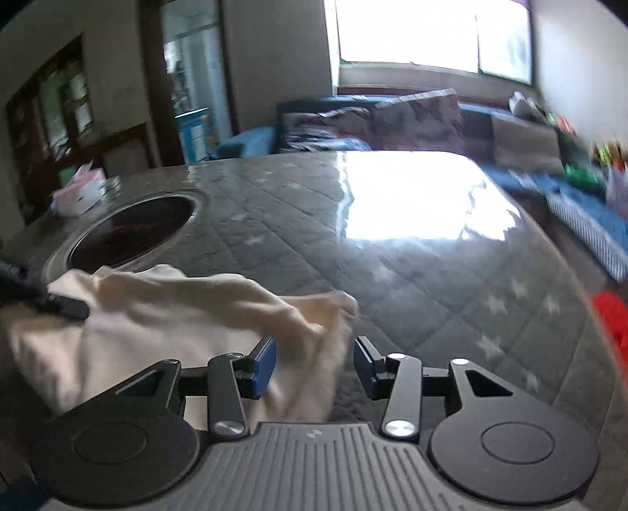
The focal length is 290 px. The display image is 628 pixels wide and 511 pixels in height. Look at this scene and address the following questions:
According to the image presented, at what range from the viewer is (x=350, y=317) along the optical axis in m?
0.192

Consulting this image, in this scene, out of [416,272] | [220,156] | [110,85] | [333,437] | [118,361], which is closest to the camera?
[333,437]

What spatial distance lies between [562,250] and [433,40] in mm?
2167

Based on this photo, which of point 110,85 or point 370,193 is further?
point 110,85

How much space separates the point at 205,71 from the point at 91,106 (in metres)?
1.976

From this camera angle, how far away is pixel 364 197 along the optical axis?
37.6 centimetres

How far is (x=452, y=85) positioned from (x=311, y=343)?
281.6cm

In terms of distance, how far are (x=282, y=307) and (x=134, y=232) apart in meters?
0.357

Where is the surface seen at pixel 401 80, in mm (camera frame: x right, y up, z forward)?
(773, 1697, 2096)

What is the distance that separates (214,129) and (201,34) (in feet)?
5.119

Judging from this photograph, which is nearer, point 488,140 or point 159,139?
point 488,140

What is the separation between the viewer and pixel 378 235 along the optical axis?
0.296 metres

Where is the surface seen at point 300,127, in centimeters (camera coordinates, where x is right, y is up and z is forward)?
(-8.8, 95.7, 176.6)

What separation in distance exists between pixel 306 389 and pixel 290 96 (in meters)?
2.201

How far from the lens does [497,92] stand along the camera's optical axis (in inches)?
75.67

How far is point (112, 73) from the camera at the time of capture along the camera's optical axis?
5.693 ft

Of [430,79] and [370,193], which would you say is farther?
[430,79]

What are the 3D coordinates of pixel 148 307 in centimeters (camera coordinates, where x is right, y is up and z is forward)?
(-13.8, -2.8, 21.5)

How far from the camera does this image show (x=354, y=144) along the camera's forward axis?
5.334 ft

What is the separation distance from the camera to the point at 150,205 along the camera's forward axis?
19.03 inches

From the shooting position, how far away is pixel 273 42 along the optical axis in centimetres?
161.4

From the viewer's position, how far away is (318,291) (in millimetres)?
235

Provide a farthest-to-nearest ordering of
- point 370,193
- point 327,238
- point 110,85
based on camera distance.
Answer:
point 110,85, point 370,193, point 327,238
